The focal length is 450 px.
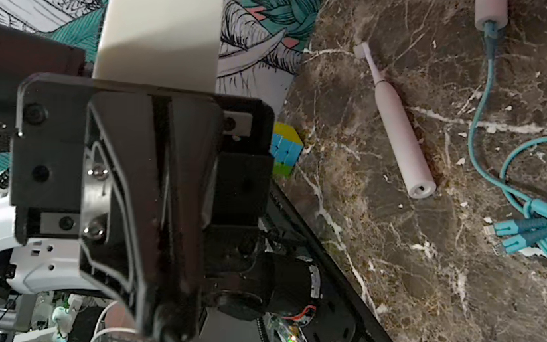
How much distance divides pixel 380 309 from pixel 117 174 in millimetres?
376

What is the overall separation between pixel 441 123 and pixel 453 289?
0.453 ft

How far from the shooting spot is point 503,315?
0.348m

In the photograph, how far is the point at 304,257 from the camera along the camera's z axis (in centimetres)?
57.0

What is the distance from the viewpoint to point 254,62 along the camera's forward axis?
75.2 cm

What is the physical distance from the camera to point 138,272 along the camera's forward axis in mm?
108

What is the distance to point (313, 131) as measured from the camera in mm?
635

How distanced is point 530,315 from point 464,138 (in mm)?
140

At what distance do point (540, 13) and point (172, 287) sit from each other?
37.8 cm

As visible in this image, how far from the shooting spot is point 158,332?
102 millimetres

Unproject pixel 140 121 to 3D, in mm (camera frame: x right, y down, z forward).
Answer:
(-44, -15, 142)

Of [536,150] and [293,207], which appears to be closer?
[536,150]

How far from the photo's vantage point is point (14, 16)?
1.959 ft

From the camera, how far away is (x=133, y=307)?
0.116 meters

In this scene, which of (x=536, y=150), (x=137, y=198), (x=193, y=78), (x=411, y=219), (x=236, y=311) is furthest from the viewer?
(x=236, y=311)

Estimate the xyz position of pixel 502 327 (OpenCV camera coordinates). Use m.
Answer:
(0.161, 0.102, 0.348)

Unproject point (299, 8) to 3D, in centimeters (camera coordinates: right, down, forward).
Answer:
(4.1, -25.9, 74.0)

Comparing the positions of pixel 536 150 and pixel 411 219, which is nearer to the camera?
pixel 536 150

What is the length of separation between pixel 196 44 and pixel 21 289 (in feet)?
1.262

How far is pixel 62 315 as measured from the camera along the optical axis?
1.181 m

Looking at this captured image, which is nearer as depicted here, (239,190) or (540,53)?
(239,190)

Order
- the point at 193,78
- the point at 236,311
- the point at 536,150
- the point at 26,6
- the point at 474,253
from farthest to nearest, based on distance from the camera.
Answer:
the point at 26,6, the point at 236,311, the point at 474,253, the point at 536,150, the point at 193,78

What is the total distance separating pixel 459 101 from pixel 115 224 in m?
0.354
